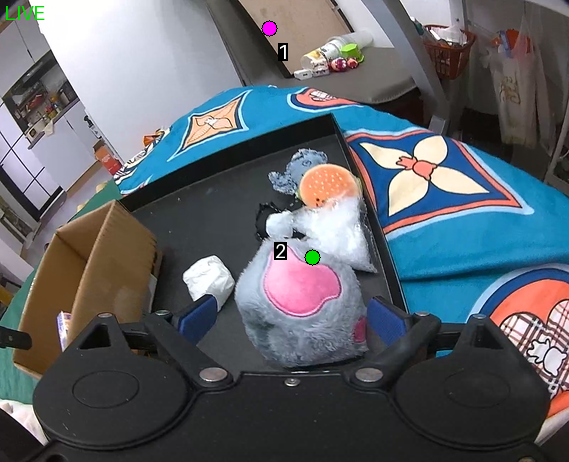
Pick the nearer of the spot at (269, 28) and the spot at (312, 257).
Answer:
the spot at (312, 257)
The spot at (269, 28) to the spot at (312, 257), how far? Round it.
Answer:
70 cm
